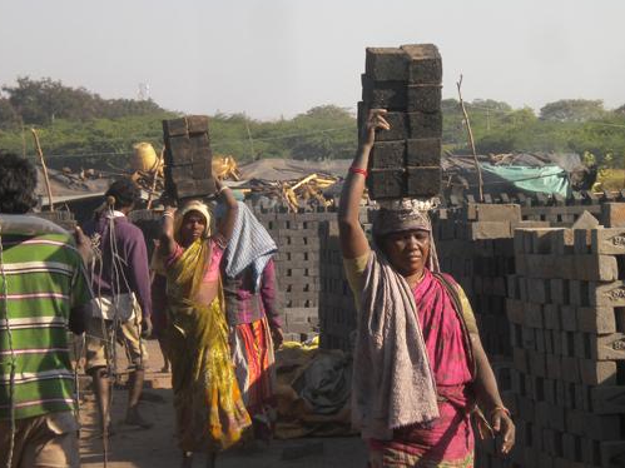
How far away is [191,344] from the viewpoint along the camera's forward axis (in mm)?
8637

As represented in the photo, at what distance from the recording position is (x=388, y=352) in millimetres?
4708

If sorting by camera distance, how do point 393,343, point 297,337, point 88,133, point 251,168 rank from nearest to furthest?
point 393,343 → point 297,337 → point 251,168 → point 88,133

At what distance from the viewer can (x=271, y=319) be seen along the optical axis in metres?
9.88

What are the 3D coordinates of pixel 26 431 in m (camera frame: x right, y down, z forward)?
(-0.98, 0.68, 4.72)

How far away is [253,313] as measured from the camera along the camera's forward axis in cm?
974

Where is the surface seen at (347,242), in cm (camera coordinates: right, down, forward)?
(12, 3, 480)

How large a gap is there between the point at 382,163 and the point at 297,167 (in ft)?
101

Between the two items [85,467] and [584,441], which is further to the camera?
[85,467]

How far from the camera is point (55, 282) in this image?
4.77 meters

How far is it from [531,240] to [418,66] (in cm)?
212

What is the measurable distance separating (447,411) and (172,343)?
4138 millimetres

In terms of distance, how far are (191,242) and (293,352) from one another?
14.2 ft

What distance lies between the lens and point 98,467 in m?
9.38

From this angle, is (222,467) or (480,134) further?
(480,134)

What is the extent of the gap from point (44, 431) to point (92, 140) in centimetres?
4438

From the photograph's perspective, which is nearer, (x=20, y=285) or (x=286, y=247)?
(x=20, y=285)

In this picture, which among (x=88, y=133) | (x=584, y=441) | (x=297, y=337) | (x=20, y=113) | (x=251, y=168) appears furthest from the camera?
(x=20, y=113)

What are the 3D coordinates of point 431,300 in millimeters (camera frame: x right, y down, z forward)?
(420, 236, 4813)

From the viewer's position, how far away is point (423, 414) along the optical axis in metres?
4.67

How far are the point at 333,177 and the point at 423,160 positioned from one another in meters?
26.3

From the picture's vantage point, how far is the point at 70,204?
96.0 ft

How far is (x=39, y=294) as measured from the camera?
4732 millimetres
